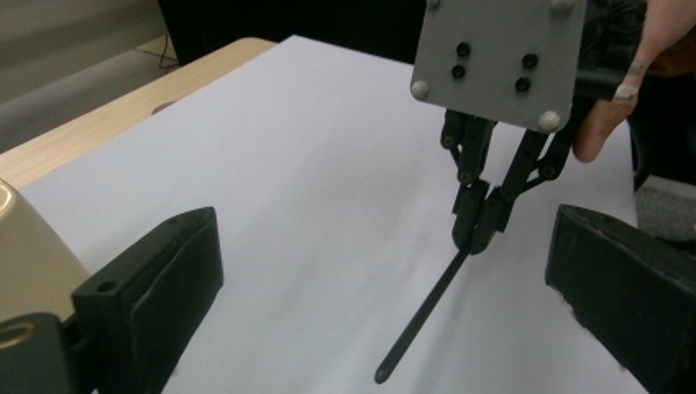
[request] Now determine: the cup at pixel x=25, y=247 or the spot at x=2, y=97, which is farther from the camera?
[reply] the spot at x=2, y=97
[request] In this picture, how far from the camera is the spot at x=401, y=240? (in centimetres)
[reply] about 29 cm
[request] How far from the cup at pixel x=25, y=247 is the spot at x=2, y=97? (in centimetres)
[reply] about 142 cm
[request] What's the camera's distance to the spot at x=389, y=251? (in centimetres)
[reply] about 28 cm
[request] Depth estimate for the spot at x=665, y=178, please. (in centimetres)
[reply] about 105 cm
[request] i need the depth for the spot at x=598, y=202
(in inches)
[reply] about 13 in
